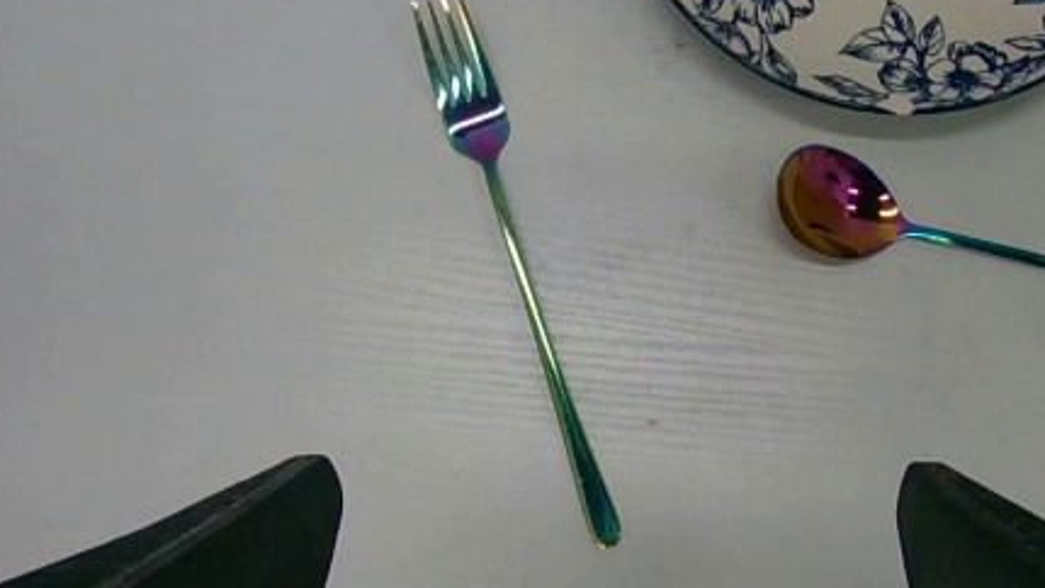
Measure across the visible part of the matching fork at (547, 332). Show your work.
Physical span ≈ 21.7 cm
Edges: (436, 0), (617, 542)
Span in pixels = sqrt((617 - 436)^2 + (542 - 0)^2) = 571 px
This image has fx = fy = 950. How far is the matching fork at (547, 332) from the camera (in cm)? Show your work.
Distance = focal length * physical span / span in pixels = 950 * 21.7 / 571 = 36.1 cm
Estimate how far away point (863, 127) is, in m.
0.36
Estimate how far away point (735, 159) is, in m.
0.36
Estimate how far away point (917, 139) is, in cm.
36.1
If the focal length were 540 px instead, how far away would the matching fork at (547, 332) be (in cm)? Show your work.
Distance = focal length * physical span / span in pixels = 540 * 21.7 / 571 = 20.5 cm
